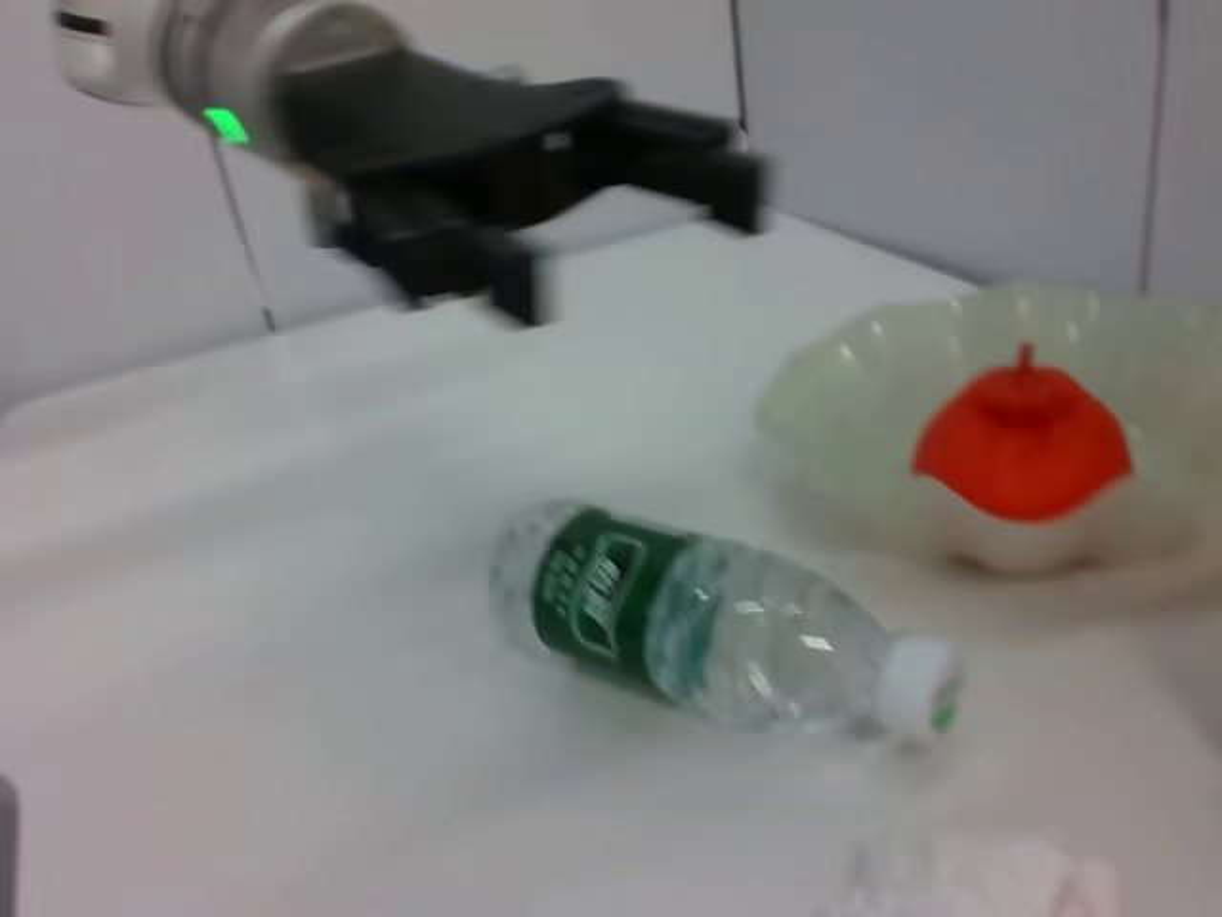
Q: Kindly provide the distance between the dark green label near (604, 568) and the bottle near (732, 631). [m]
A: 0.054 meters.
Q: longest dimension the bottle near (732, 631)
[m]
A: 0.176 meters.
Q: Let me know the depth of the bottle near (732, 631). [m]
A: 0.390 meters.
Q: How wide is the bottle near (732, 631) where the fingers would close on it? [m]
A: 0.059 meters.
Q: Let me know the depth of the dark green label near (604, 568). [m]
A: 0.415 meters.
